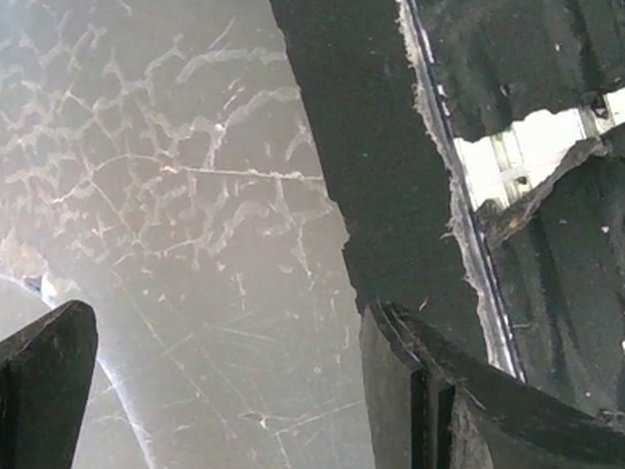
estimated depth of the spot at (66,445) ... 13 cm.
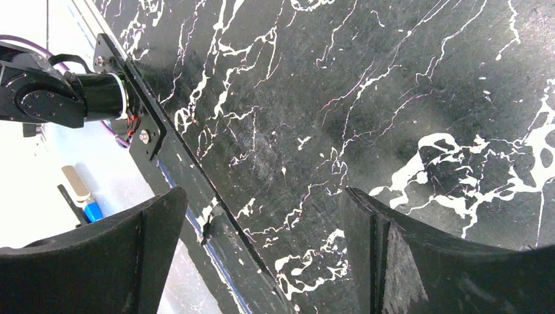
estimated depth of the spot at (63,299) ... 6 cm.
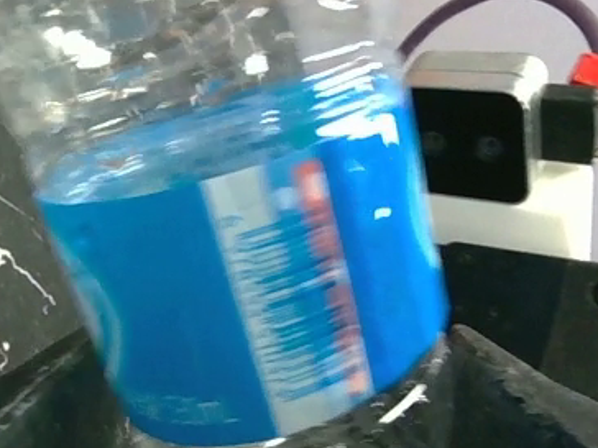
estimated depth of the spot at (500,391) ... 10 cm.
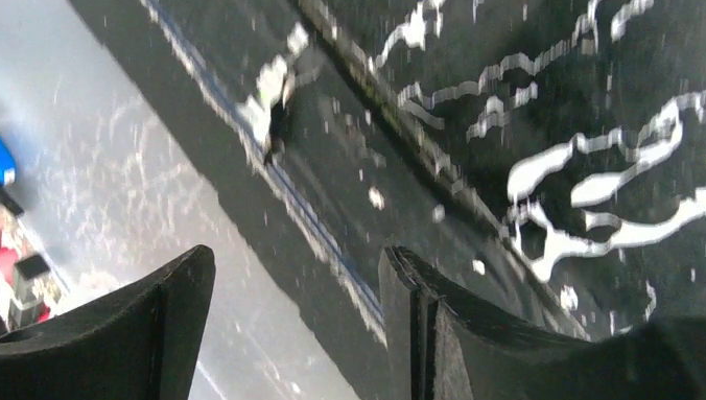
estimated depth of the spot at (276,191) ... 23 cm.
